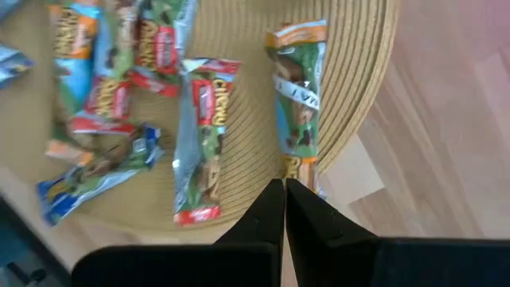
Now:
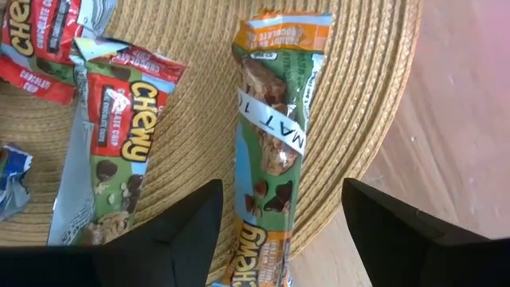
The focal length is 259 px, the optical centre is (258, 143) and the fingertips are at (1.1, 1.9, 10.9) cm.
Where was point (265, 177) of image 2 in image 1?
[297, 126]
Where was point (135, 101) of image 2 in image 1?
[215, 91]
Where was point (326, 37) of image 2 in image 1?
[327, 31]
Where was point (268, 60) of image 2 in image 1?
[289, 54]
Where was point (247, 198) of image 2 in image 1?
[287, 140]
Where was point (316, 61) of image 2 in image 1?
[321, 48]
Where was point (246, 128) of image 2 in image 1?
[281, 98]
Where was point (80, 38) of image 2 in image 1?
[183, 60]
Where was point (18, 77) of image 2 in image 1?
[147, 84]
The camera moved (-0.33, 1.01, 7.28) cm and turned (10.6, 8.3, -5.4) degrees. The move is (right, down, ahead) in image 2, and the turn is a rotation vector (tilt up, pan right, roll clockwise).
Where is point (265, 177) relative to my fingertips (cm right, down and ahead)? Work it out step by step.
Same point in image 1: (297, 126)
Lens distortion: small
Without the rotation = (297, 126) rotated by (-10.6, -8.3, 5.4) degrees = (258, 176)
Parallax in x = 258 - 265 = -7 px, too small to triangulate
Depth by eye ≈ 10.6 cm
Right of the camera = (x - centre x) · depth / focal length = (265 - 258) · 10.6 / 259 = 0.3 cm
Down from the camera = (y - centre y) · depth / focal length = (177 - 143) · 10.6 / 259 = 1.4 cm
Offset = (right, down, depth) - fingertips = (0.3, 1.4, 10.6) - (1.1, 1.9, 10.9) = (-0.8, -0.5, -0.3) cm
Is that point where the fingertips would close? yes
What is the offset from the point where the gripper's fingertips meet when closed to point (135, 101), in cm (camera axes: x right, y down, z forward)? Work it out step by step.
Same point in image 1: (215, 91)
Lens distortion: small
Without the rotation = (215, 91) rotated by (-10.6, -8.3, 5.4) degrees = (180, 133)
Parallax in x = 180 - 135 = 45 px
Pixels from centre = 180 - 258 = -78 px
Depth = (focal length · move right - pixels from centre · move ahead) / parallax = (259 · (-0.33) - (-78) · 7.28) / 45 = (-85.47 - (-567.84)) / 45 = 482.37 / 45 = 10.7 cm
Right of the camera = (x - centre x) · depth / focal length = (135 - 258) · 10.7 / 259 = -5.1 cm
Down from the camera = (y - centre y) · depth / focal length = (101 - 143) · 10.7 / 259 = -1.7 cm
Offset = (right, down, depth) - fingertips = (-5.1, -1.7, 10.7) - (1.1, 1.9, 10.9) = (-6.2, -3.6, -0.2) cm
Is that point where the fingertips would close? no
